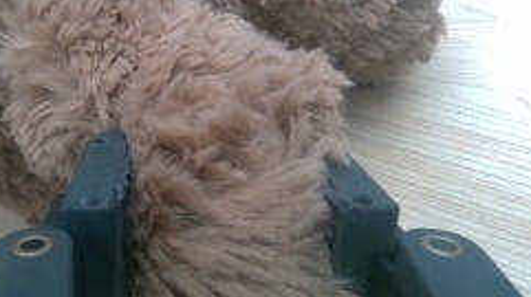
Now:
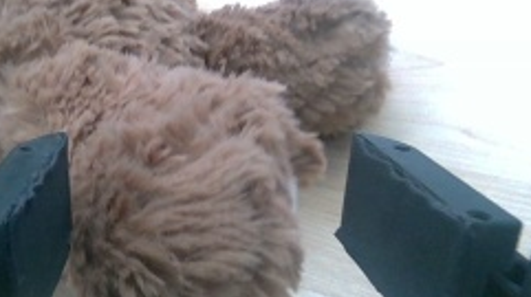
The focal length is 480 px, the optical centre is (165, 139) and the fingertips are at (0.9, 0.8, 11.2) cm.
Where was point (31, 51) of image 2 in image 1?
out of view
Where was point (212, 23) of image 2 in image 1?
out of view
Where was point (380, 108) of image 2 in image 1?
[431, 56]
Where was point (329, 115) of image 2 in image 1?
[376, 62]
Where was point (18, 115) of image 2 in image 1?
[33, 51]
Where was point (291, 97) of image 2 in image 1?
[337, 43]
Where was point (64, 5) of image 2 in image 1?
out of view
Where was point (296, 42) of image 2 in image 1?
out of view
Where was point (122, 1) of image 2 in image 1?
out of view
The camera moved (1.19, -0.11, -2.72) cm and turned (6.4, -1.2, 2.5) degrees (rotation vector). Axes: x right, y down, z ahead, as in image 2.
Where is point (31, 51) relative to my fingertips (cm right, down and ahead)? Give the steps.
Same point in image 1: out of view, so can't triangulate
Depth by eye ≈ 16.7 cm
Right of the camera = (x - centre x) × depth / focal length = (31 - 165) × 16.7 / 480 = -4.7 cm
Down from the camera = (y - centre y) × depth / focal length = (51 - 139) × 16.7 / 480 = -3.1 cm
Offset = (right, down, depth) - fingertips = (-4.7, -3.1, 16.7) - (0.9, 0.8, 11.2) = (-5.6, -3.9, 5.5) cm
Between the fingers? no
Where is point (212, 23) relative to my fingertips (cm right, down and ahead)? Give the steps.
Same point in image 1: out of view, so can't triangulate
Depth by eye ≈ 21.3 cm
Right of the camera = (x - centre x) × depth / focal length = (212 - 165) × 21.3 / 480 = 2.1 cm
Down from the camera = (y - centre y) × depth / focal length = (23 - 139) × 21.3 / 480 = -5.1 cm
Offset = (right, down, depth) - fingertips = (2.1, -5.1, 21.3) - (0.9, 0.8, 11.2) = (1.2, -5.9, 10.1) cm
Between the fingers? no
